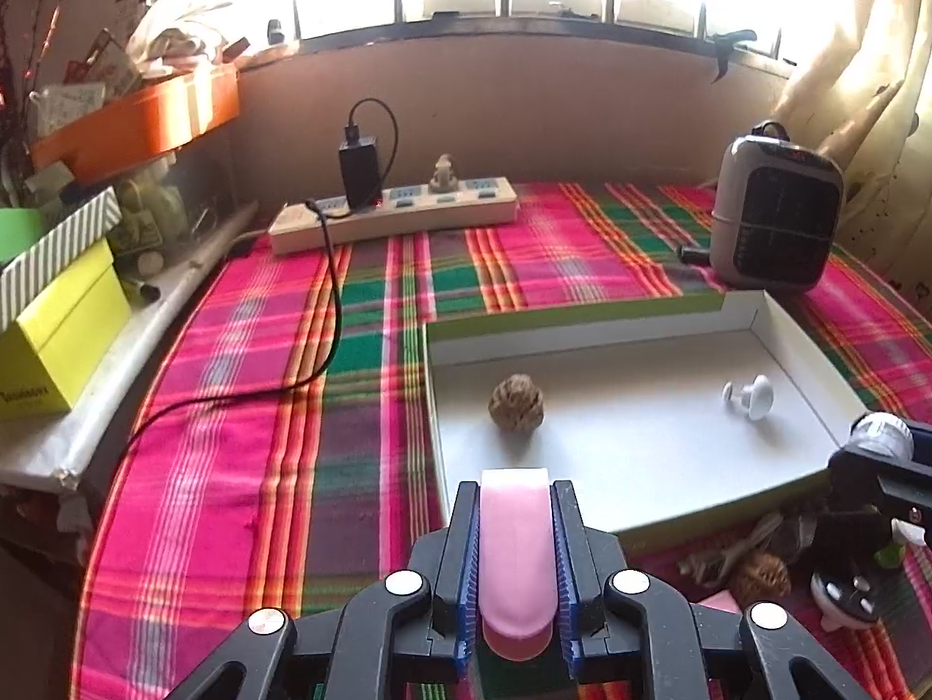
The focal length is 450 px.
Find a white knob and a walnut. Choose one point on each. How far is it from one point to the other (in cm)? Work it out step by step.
White knob: at (755, 395), depth ≈ 23.2 cm
Walnut: at (514, 405), depth ≈ 22.4 cm
Offset in the image plane ≈ 13.8 cm
Depth offset = 23.2 − 22.4 = 0.8 cm
Total distance = √(offset in the image plane² + depth offset²) = √(13.8² + 0.8²) = 13.8 cm
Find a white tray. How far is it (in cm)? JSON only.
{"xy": [665, 465], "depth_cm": 22.3}
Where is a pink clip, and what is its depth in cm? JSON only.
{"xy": [519, 578], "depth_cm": 9.4}
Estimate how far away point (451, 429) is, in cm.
24.0
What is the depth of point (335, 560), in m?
0.184
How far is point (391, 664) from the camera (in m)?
0.061
